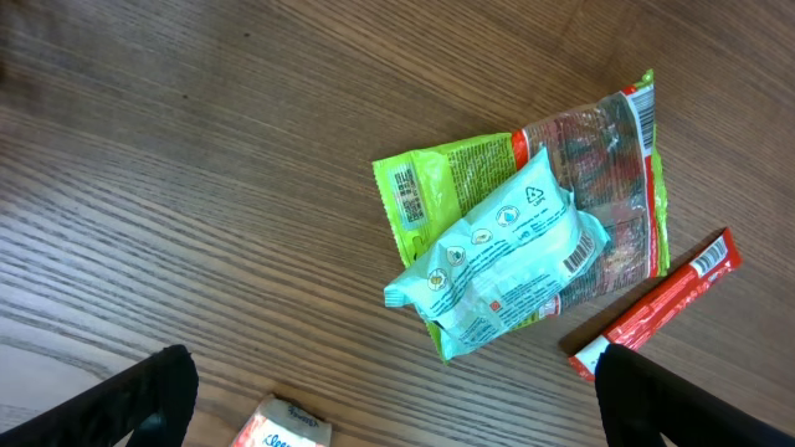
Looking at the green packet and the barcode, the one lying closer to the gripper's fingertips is the green packet.
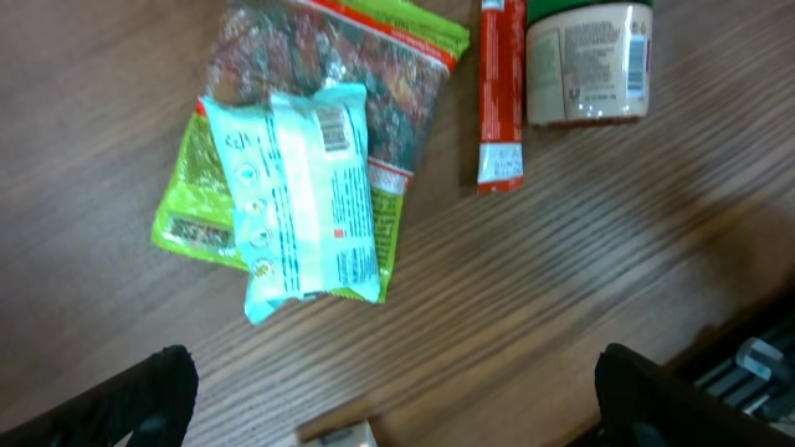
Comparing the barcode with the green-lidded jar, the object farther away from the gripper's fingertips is the green-lidded jar.
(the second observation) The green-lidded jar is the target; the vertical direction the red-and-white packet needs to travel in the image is up.
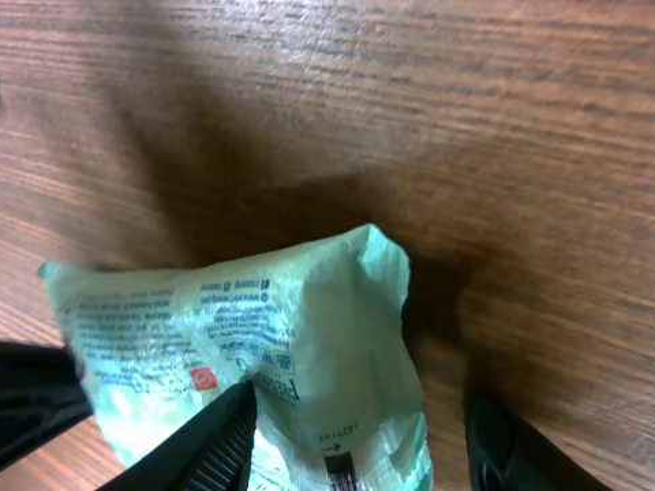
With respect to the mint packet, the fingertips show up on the right side of the frame.
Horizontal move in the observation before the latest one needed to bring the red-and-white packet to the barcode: left.
